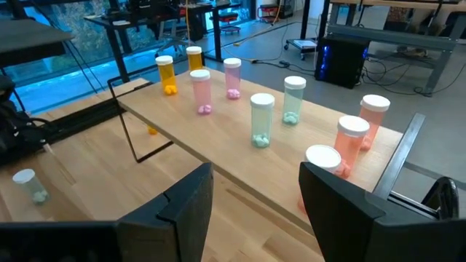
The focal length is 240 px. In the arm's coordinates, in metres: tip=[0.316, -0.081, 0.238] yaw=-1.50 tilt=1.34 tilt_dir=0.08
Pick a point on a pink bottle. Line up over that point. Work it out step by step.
Pink bottle: pixel (199, 75)
Where the gripper would land: below the image
Gap right in the image: about -0.064 m
Gap up in the image: about 0.226 m
Image right, in the arm's axes = (cos(yaw), sin(yaw)) = (cos(-1.50), sin(-1.50)) = (0.071, -0.997)
Image up, in the arm's axes = (-sin(yaw), cos(yaw)) = (0.997, 0.071)
Move = gap right * image right + gap up * image up = -0.064 * (0.071, -0.997) + 0.226 * (0.997, 0.071) = (0.221, 0.080) m
Target = tip + move = (0.316, -0.081) + (0.221, 0.080) = (0.537, -0.001) m
Length of the move = sqrt(0.221^2 + 0.080^2) = 0.235 m
Lined up before moving (within 0.02 m)? 0.235 >= 0.02, so no
